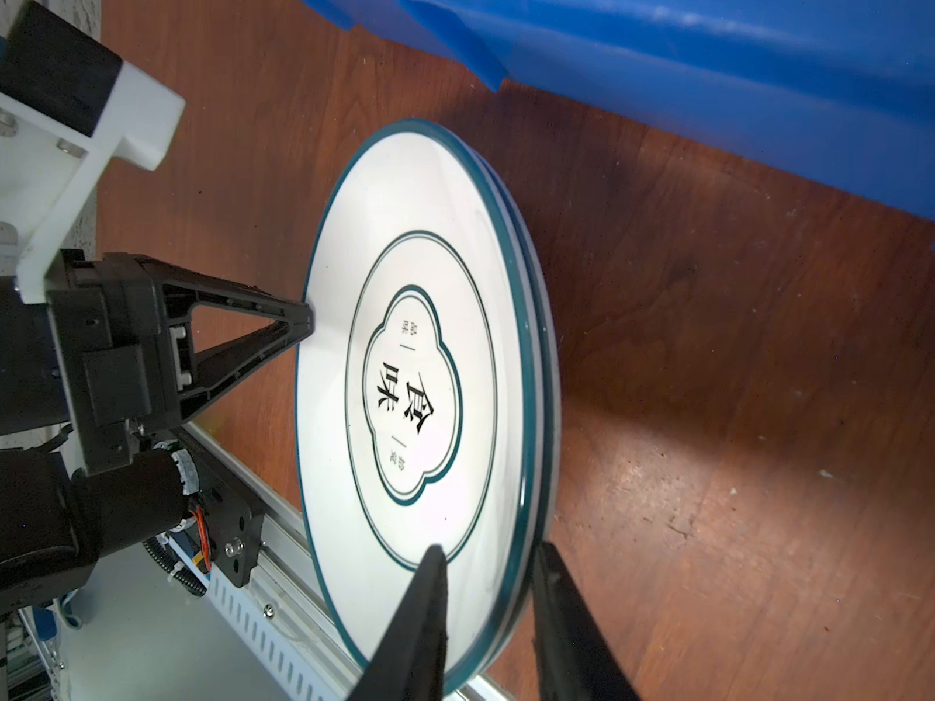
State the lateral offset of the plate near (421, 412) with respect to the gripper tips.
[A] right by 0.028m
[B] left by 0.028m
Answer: [B] left by 0.028m
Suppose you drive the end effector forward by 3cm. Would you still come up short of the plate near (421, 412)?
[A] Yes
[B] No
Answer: [A] Yes
